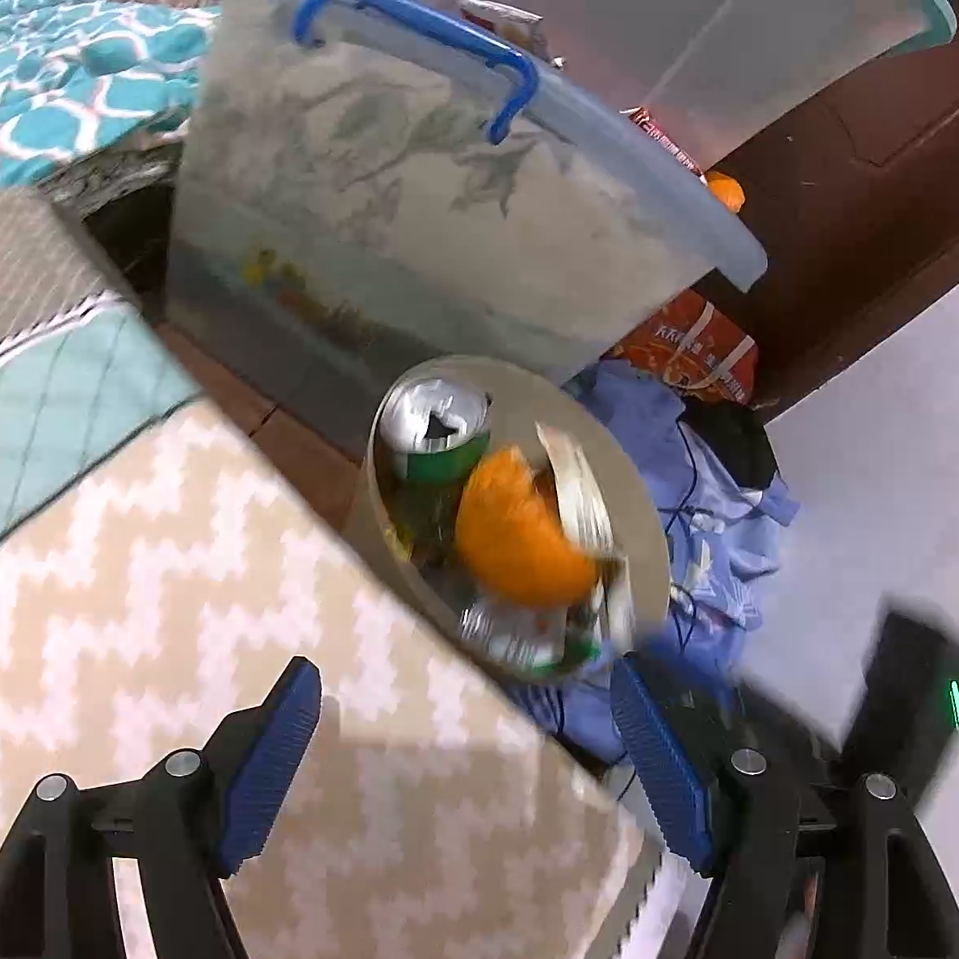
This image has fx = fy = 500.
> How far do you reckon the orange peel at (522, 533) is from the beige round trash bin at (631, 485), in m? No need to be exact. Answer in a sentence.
The straight-line distance between the orange peel at (522, 533) and the beige round trash bin at (631, 485) is 0.16 metres.
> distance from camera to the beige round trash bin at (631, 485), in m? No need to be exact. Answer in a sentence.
The beige round trash bin at (631, 485) has a depth from the camera of 0.34 metres.
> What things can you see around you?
I can see a trash bin with a can and orange peel in it, translucent plastic storage boxes, a zigzag-patterned cover, some blue fabric and a red package.
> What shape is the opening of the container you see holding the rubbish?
Its opening is round.
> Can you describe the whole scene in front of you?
I am looking down past my gripper at a cluttered corner of a room, with a patterned fabric surface beside a bin holding rubbish. Translucent storage boxes stand behind the bin, and crumpled blue cloth lies next to it near a pale wall.
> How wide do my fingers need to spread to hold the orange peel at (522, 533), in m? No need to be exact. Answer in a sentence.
In reality, the orange peel at (522, 533) is 0.05 metres wide.
